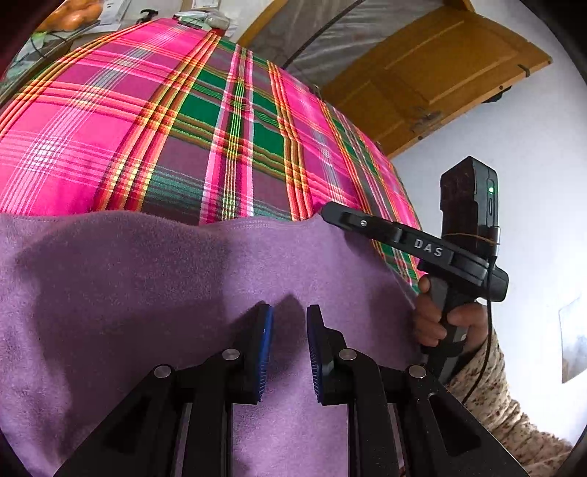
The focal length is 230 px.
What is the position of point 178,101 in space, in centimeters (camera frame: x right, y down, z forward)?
(-10.1, -13.3, 14.9)

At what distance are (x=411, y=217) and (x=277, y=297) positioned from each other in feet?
1.560

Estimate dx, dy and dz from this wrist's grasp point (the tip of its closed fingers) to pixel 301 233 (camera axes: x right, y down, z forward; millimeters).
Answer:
(7, -48, 33)

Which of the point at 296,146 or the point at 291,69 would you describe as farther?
the point at 291,69

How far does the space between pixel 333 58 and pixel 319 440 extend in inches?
78.14

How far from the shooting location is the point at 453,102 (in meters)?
0.675

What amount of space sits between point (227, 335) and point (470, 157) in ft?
0.721

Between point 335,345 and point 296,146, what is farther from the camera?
point 296,146

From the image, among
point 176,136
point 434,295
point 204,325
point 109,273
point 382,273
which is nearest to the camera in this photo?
point 109,273

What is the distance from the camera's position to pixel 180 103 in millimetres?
150

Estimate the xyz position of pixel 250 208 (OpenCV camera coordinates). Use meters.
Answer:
(-0.030, -0.031, 0.159)

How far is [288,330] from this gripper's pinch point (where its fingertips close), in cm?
1.2

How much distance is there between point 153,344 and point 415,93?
4.476ft

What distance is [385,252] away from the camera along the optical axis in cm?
28.6

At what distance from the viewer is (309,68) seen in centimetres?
132.1

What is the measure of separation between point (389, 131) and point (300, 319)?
116.4cm

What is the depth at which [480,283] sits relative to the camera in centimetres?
12.1

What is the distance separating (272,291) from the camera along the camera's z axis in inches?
5.21

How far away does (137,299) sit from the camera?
78 millimetres

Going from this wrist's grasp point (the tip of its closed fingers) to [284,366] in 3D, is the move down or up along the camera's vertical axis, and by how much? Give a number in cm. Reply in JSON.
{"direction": "down", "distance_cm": 3.0}

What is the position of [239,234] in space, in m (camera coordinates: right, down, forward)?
(-0.030, -0.010, 0.129)

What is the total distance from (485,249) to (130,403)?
8.89 inches

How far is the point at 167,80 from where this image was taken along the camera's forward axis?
5.86 inches

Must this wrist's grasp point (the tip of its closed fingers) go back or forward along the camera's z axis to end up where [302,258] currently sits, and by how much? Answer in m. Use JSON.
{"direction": "forward", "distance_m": 0.026}

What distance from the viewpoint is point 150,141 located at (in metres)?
0.121

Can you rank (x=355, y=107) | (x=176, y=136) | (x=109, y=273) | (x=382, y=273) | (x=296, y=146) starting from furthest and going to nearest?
(x=355, y=107), (x=296, y=146), (x=382, y=273), (x=176, y=136), (x=109, y=273)

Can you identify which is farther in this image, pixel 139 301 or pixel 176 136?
pixel 176 136
